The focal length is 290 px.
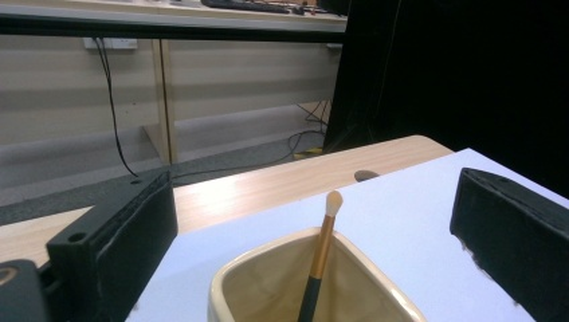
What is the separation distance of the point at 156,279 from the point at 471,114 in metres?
1.20

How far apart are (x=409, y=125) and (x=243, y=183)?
1.16m

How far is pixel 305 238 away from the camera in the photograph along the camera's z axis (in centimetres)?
16.5

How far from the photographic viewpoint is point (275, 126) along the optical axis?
2.05 metres

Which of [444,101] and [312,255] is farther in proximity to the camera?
[444,101]

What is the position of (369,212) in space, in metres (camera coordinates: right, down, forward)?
(0.105, 0.064, 0.361)

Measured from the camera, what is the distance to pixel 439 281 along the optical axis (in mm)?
287

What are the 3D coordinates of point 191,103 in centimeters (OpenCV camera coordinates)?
(-45.0, -27.4, 139.5)

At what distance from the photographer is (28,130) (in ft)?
3.49

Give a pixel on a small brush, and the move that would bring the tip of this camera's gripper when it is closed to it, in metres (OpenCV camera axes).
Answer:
(321, 258), offset (0.011, 0.046, 0.047)

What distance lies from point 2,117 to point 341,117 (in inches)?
53.21

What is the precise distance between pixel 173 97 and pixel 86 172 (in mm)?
548

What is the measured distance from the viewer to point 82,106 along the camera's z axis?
1.12 meters

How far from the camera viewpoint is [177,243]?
28.1 centimetres

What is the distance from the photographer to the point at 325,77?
71.20 inches

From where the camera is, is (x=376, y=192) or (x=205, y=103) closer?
(x=376, y=192)

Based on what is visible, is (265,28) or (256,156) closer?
(265,28)

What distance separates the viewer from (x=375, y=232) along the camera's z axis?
33.2cm
